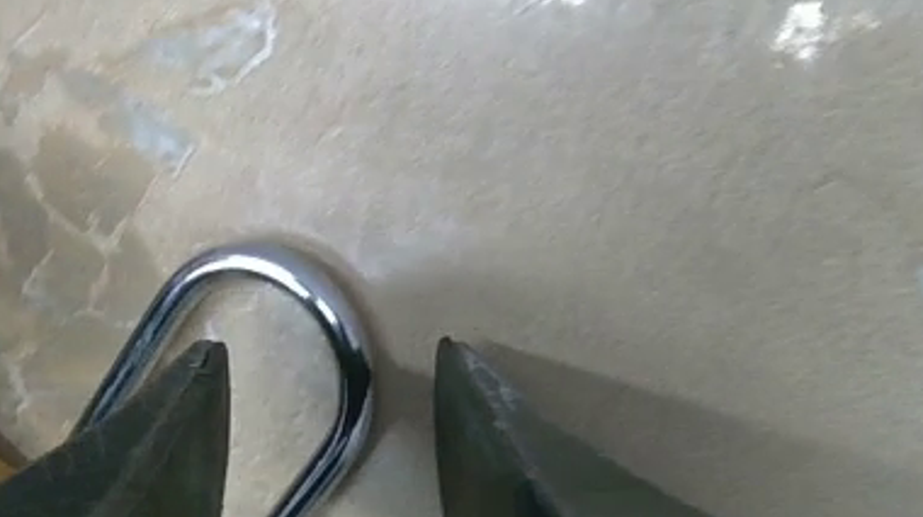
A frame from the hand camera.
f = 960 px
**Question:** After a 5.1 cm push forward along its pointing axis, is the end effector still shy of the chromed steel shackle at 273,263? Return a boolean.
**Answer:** False

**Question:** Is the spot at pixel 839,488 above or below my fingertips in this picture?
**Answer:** Below

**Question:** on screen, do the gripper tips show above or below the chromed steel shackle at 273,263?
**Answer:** Below

